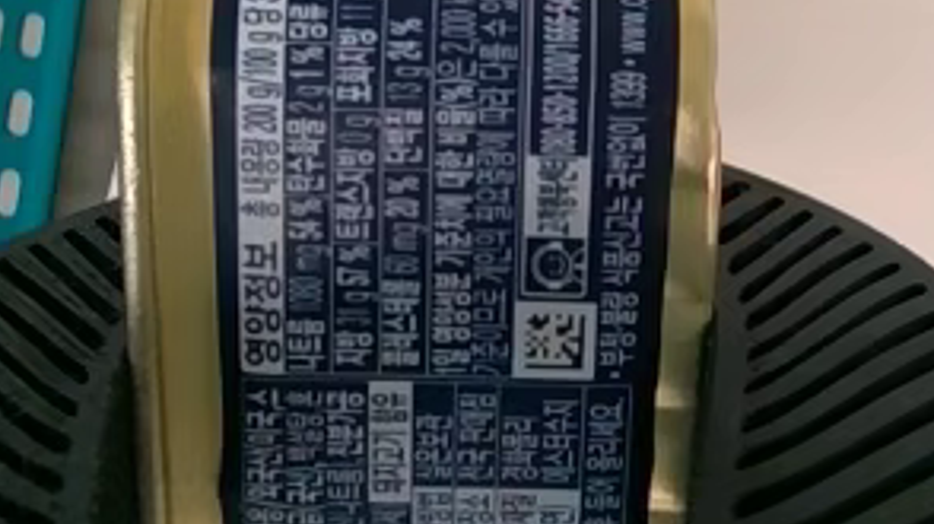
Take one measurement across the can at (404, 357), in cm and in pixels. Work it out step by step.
True span ≈ 4.7 cm
Edges: (137, 365), (699, 349)
Span in the image = √((699 − 137)² + (365 − 349)²) = 562 px
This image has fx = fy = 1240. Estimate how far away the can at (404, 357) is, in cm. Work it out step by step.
Distance from the camera = focal length × true span / span in the image = 1240 × 4.7 / 562 = 10.4 cm
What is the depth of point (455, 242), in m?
0.10
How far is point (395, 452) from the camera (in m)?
0.10
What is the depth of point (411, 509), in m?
0.11
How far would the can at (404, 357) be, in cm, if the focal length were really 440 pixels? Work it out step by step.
Distance from the camera = focal length × true span / span in the image = 440 × 4.7 / 562 = 3.7 cm
